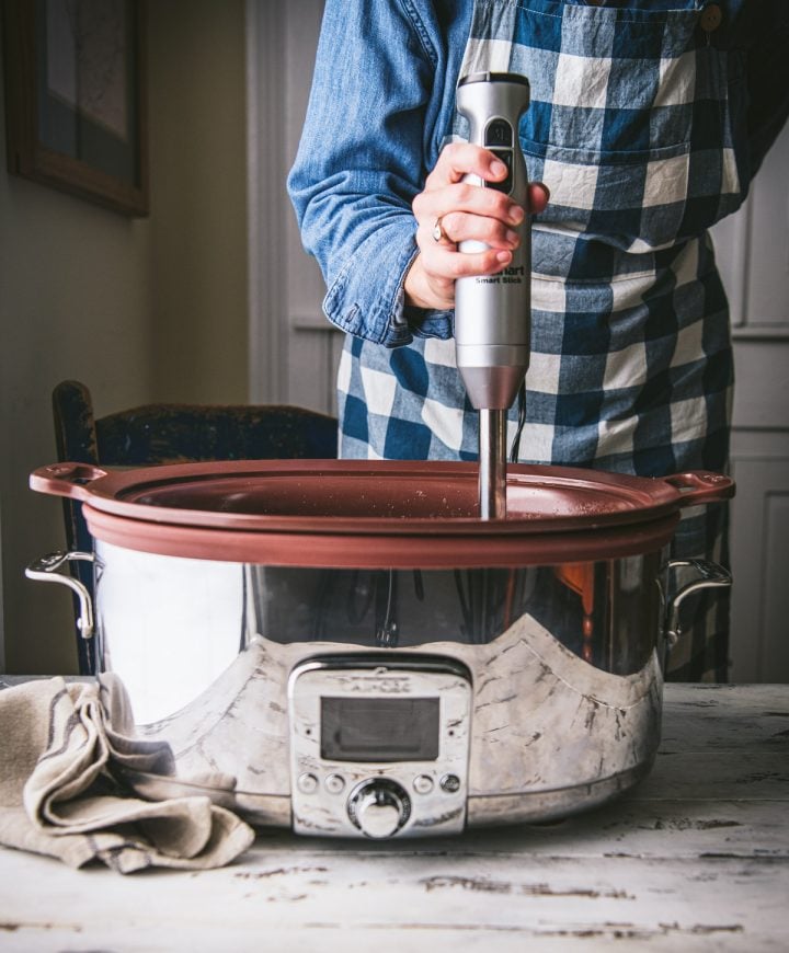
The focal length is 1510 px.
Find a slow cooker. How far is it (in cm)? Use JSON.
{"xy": [384, 635], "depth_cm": 90.8}
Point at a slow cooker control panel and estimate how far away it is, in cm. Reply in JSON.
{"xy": [380, 744], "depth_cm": 92.4}
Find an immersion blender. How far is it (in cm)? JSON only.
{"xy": [494, 293], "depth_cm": 97.6}
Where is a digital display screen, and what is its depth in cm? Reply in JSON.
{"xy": [379, 728], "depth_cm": 92.2}
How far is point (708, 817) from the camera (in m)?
1.021
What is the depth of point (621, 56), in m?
1.389
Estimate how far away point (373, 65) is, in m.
1.385
